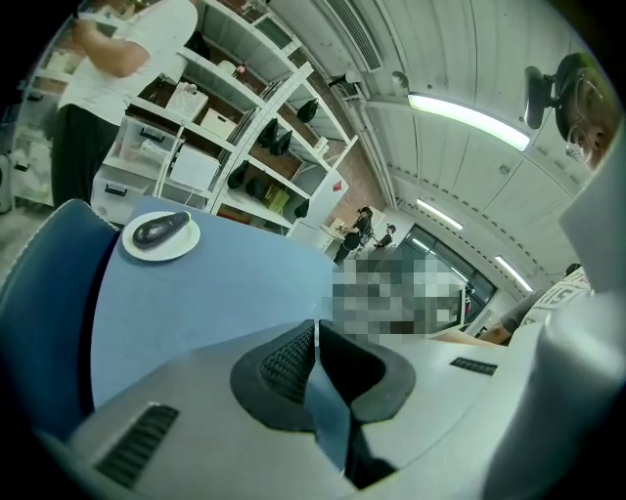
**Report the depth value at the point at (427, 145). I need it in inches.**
I'd say 67.4 inches.

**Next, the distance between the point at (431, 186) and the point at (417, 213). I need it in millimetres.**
Approximately 1827 millimetres.

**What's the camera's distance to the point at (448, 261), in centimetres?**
350.3 centimetres.

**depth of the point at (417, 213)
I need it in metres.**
Depth: 4.114 metres.

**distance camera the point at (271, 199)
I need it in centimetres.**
Roughly 172.3 centimetres.

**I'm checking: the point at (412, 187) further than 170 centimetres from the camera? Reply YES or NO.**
YES

